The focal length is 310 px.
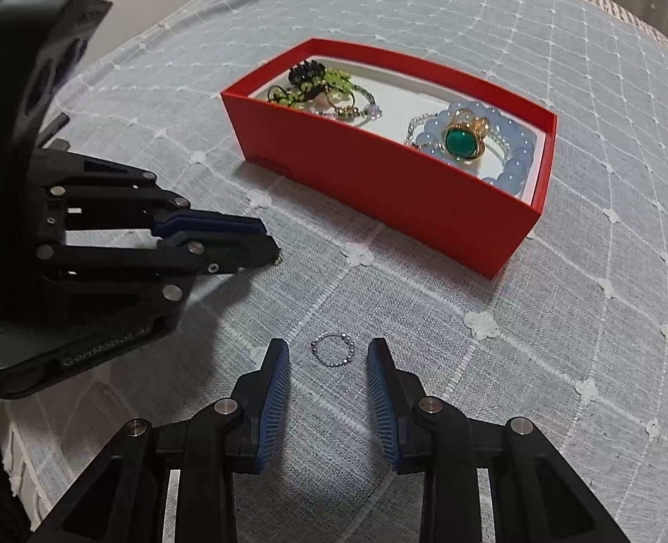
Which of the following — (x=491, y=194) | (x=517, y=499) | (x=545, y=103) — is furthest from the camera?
(x=545, y=103)

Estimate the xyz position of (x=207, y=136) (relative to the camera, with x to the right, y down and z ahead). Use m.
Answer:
(-0.103, -0.111, 0.219)

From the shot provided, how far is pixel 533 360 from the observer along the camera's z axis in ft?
0.39

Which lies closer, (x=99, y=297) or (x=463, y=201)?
(x=99, y=297)

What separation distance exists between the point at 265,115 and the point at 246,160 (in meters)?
0.06

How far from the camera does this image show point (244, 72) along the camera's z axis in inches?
10.91

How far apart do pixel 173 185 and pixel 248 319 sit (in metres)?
0.12

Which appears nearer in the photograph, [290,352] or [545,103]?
[290,352]

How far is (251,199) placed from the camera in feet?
0.60

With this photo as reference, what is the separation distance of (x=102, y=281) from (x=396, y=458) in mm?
101

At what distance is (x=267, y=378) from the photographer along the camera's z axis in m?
0.10

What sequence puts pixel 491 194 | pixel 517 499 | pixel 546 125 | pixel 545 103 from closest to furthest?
pixel 517 499
pixel 491 194
pixel 546 125
pixel 545 103

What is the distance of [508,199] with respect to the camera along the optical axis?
101 millimetres

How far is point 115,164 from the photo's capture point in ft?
0.40

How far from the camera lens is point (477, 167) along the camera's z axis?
0.435 feet

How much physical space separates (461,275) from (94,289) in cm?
15.7

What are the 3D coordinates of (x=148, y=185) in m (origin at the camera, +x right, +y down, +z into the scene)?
(-0.094, -0.044, 0.131)

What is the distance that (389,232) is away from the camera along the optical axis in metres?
0.16

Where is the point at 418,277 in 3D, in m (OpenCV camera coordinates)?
(0.042, 0.003, 0.148)

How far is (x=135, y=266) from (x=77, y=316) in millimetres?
28

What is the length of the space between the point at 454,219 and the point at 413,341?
57mm

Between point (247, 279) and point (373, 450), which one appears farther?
point (247, 279)

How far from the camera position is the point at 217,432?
0.219 feet
